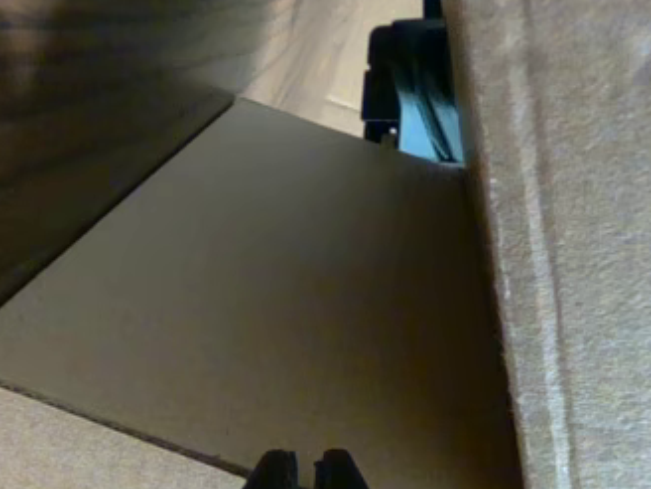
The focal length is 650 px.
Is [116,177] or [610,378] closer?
[610,378]

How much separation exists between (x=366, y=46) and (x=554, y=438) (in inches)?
31.77

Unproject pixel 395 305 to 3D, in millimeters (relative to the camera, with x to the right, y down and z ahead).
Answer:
(17, 15, 155)

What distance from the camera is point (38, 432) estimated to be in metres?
0.10

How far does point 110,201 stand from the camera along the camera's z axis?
6.18 inches

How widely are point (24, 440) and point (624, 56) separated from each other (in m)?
0.10

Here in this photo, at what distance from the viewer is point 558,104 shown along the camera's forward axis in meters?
0.07

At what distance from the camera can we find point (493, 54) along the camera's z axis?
0.07 m

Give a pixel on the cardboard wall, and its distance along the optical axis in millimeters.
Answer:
(259, 293), 143 millimeters

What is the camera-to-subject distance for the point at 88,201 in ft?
0.47

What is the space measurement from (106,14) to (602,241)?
0.09 m

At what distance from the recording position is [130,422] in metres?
0.10

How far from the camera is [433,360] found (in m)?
0.14

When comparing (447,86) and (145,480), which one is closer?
(145,480)

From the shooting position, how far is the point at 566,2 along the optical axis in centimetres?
7.0

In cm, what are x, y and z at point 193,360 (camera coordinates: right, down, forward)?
(-2.4, 2.1, 11.7)

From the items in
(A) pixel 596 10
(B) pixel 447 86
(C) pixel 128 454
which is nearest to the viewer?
(A) pixel 596 10

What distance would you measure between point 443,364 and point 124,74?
0.304ft
